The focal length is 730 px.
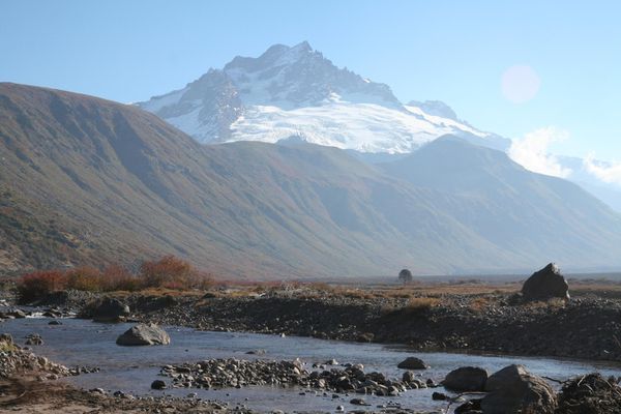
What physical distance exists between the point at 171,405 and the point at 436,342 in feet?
91.6

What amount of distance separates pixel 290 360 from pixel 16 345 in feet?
49.6

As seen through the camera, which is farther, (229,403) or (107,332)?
(107,332)

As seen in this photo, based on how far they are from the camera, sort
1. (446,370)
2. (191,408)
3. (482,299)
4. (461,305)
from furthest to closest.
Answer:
(482,299), (461,305), (446,370), (191,408)

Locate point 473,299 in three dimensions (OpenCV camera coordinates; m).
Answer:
(16.61, 9.44, 74.06)

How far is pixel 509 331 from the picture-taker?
48375mm

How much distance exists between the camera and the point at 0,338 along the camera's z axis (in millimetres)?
37844

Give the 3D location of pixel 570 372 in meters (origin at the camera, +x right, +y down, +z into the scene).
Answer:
(12.98, 8.23, 36.25)

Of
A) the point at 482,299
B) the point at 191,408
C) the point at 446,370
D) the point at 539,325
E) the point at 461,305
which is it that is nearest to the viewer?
the point at 191,408

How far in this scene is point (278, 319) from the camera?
2493 inches

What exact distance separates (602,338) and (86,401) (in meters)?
31.0

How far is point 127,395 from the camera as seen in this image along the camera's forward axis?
27.2 metres

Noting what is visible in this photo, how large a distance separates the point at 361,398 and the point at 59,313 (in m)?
54.5

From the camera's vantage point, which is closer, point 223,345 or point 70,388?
point 70,388

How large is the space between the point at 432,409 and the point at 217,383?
31.9 ft

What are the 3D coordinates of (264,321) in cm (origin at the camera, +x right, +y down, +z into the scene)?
(-405, 1005, 6388)

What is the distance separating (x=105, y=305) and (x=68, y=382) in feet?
133

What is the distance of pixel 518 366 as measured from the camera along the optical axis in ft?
81.2

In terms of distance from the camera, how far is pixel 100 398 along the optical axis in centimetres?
2661

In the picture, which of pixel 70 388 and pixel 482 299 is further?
pixel 482 299

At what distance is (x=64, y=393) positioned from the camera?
2766 centimetres

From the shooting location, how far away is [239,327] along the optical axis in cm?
6291

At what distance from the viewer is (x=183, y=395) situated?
91.2 ft
